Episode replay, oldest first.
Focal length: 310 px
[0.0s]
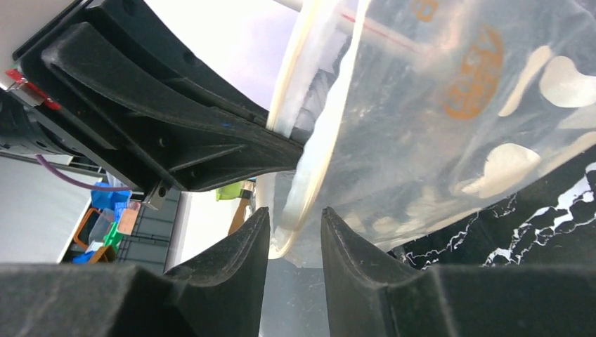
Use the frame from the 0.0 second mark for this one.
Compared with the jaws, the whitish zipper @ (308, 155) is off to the right.
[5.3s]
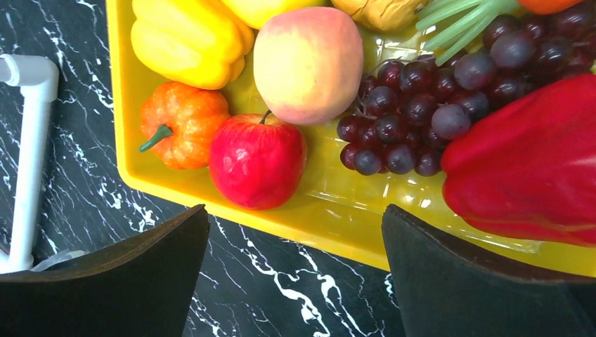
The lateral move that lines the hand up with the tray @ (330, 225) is 34 mm to the right.
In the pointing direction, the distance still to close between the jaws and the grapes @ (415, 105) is 64 mm.
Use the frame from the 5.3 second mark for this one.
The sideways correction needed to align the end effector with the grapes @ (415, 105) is 79 mm to the right.
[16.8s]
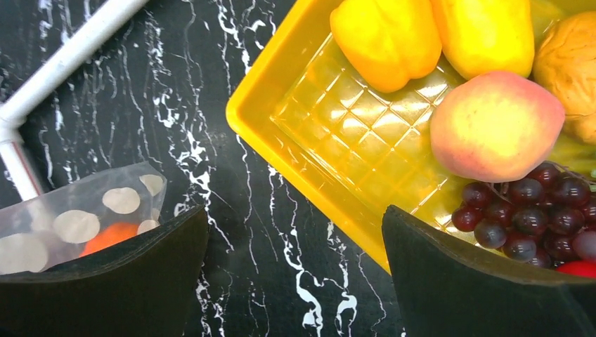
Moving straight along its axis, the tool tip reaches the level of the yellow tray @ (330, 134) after 137 mm.
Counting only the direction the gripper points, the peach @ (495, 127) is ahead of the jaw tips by 55 mm.
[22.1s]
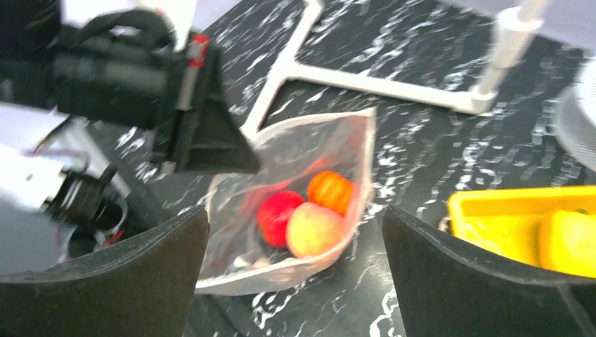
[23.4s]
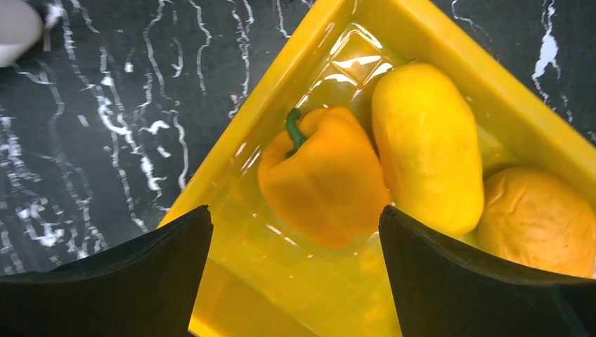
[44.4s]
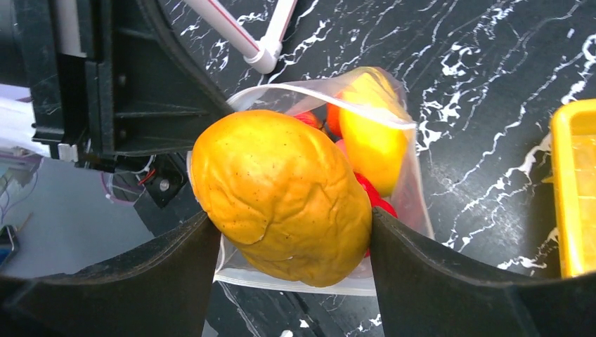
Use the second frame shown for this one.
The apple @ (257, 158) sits 72 mm from the gripper's fingertips.
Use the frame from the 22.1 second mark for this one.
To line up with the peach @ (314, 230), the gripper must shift right.
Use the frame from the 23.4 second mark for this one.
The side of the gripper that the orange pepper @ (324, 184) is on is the right.
